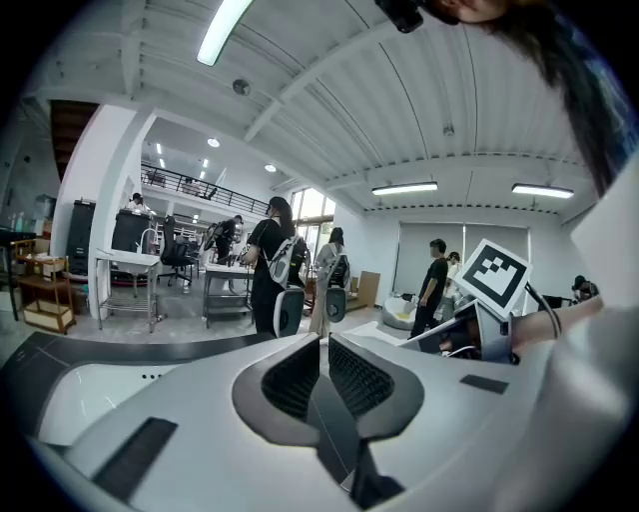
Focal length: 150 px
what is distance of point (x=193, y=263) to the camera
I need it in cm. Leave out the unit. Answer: 219.8
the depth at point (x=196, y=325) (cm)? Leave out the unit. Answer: 148.9
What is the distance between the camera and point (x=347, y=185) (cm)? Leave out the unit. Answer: 279.6
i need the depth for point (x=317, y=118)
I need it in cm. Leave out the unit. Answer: 153.0
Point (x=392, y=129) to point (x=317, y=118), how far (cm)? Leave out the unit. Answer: 98.2
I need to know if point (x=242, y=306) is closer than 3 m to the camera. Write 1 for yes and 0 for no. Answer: 1
